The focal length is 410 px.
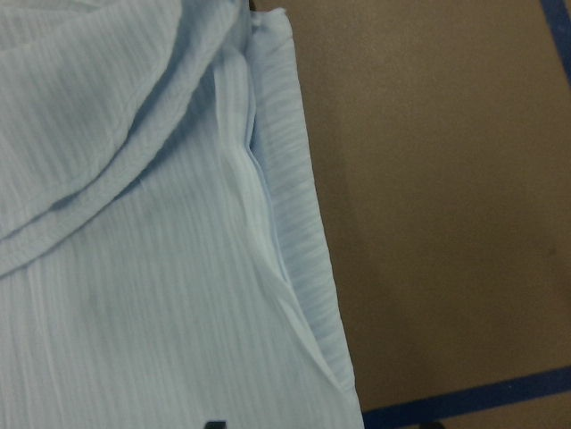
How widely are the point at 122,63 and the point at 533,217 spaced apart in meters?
0.20

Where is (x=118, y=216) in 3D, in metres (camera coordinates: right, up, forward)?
(-0.081, -0.002, 0.199)

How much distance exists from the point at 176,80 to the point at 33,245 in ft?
0.35

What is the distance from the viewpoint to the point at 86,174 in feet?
0.67

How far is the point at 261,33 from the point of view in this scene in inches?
7.71

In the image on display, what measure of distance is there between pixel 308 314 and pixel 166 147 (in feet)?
0.34

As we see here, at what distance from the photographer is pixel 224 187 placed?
0.19 m

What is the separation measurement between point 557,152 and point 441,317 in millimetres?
88

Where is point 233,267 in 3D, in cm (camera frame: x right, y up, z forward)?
(-2.4, -2.5, 18.7)

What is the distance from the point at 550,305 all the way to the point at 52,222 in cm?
23.1

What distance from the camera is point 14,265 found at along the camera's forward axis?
202 mm

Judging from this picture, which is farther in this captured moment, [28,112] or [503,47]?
[28,112]

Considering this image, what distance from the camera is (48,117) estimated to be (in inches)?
8.19

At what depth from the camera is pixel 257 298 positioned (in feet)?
0.60

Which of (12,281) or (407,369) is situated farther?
(12,281)

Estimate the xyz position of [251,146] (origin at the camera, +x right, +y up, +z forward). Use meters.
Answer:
(-0.016, 0.031, 0.191)

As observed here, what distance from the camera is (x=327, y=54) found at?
19.7cm

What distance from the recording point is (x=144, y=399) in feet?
0.61

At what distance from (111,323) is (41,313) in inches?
1.43

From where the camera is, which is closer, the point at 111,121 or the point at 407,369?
the point at 407,369

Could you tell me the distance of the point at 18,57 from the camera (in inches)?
8.38
